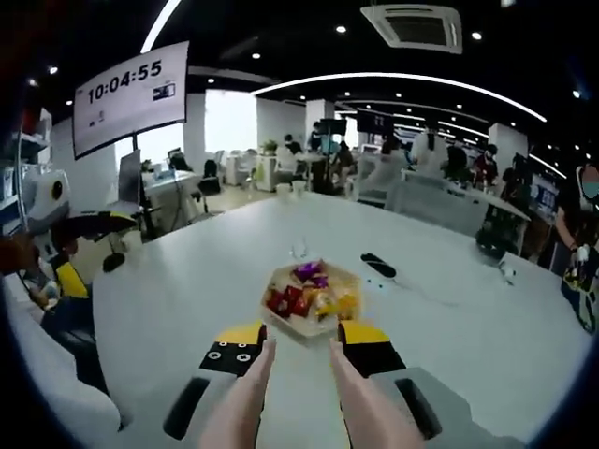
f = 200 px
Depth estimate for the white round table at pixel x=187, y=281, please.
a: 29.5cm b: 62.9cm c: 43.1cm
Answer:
c
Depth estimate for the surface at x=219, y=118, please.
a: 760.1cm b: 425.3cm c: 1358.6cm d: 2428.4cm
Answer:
b
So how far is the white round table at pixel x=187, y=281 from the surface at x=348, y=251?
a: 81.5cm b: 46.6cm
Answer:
b
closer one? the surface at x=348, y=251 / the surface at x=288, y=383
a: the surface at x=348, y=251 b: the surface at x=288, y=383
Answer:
b
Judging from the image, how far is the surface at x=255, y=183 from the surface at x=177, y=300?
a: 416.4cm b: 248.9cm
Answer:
a
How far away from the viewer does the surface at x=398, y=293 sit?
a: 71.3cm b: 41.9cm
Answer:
b
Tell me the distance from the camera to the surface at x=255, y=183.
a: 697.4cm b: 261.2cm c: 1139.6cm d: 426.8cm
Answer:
d
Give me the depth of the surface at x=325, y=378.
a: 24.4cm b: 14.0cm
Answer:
a
